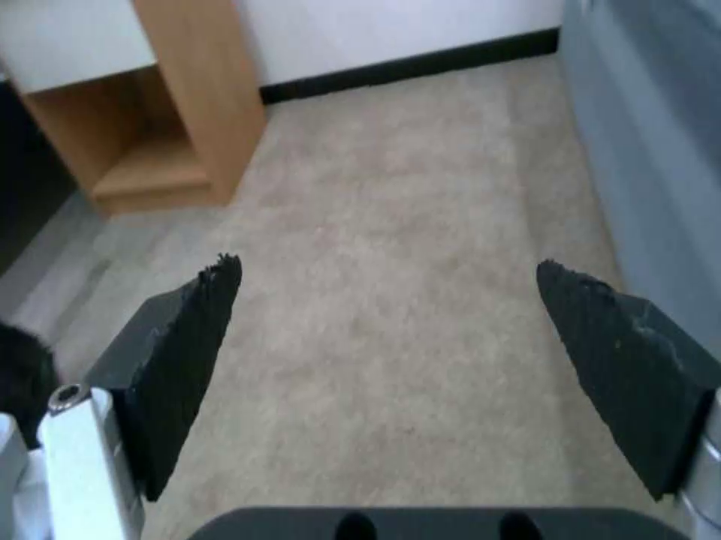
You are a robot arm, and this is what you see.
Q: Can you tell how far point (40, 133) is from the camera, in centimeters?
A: 103.0 centimeters
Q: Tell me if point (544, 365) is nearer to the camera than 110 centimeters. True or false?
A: true
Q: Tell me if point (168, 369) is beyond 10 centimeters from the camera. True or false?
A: false
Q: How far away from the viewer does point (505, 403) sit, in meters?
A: 0.489 meters
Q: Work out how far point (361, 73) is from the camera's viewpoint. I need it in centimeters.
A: 107.0 centimeters
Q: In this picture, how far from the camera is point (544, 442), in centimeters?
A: 45.3 centimeters
